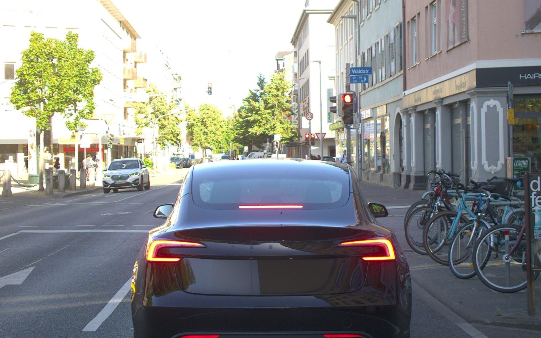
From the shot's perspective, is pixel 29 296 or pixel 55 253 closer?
pixel 29 296

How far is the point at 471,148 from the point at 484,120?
288 centimetres

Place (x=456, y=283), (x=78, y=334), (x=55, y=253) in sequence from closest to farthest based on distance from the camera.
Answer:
(x=78, y=334), (x=456, y=283), (x=55, y=253)

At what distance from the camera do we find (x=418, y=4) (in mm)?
38345

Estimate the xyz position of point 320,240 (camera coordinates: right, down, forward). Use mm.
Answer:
(306, 437, 5689)

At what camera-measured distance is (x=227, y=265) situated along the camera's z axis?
5846mm

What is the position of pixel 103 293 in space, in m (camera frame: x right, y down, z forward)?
(-1.78, 1.38, 10.44)

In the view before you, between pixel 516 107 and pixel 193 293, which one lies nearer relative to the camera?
pixel 193 293

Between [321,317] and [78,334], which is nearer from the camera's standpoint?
[321,317]

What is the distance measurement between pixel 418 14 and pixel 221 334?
33.9 metres

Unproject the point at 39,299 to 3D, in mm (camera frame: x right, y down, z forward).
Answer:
(-2384, 1384, 10032)

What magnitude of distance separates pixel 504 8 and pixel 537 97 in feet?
8.61

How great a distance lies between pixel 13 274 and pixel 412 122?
28.5 m

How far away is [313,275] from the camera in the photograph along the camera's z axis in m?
5.74

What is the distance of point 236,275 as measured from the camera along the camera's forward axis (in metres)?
5.74

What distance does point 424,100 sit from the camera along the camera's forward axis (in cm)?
3674

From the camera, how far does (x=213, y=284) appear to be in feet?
18.9

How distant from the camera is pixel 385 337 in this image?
577cm

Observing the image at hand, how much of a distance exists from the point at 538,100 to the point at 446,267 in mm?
17324

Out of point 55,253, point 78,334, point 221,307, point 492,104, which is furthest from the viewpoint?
point 492,104

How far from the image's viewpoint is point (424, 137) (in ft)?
122

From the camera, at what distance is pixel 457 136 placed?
32291 mm

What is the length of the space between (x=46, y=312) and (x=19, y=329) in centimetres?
89
